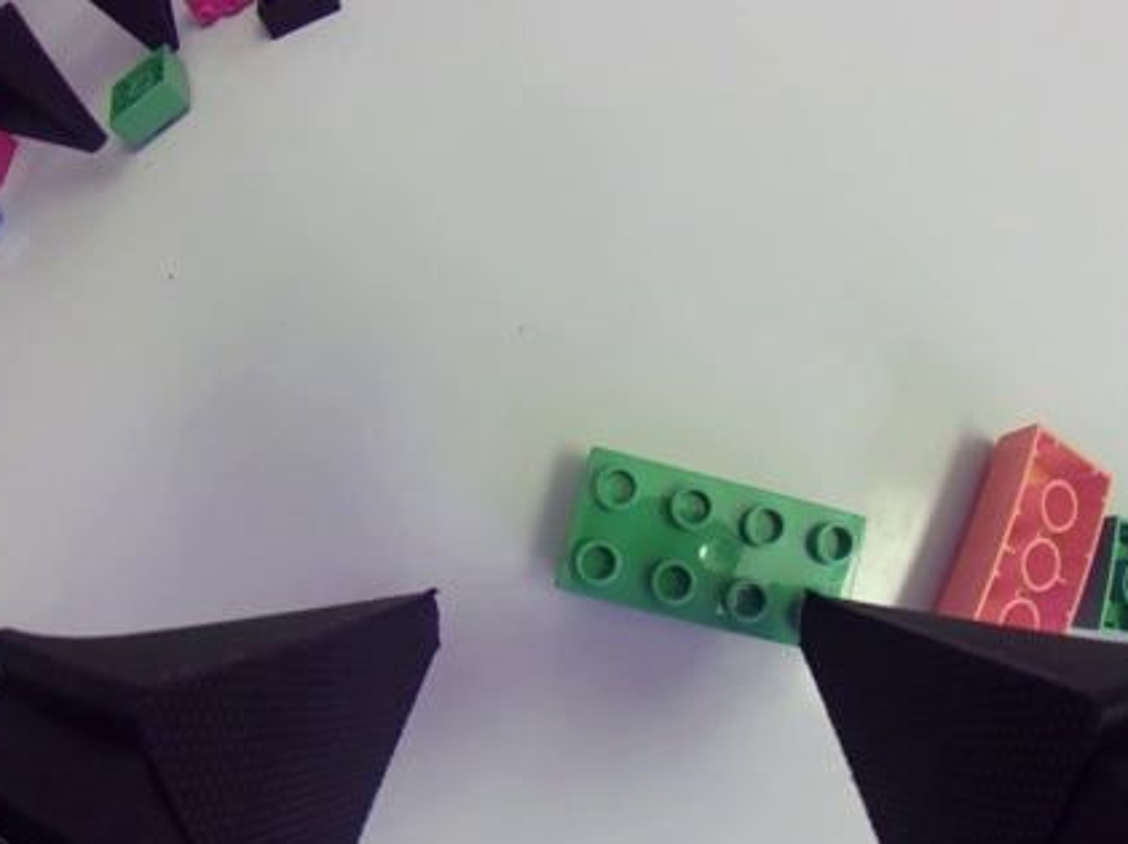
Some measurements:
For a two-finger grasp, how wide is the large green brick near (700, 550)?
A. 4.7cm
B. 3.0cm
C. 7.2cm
B
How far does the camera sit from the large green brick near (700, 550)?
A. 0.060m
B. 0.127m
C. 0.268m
B
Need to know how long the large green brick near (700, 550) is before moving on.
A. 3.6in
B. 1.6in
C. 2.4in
C
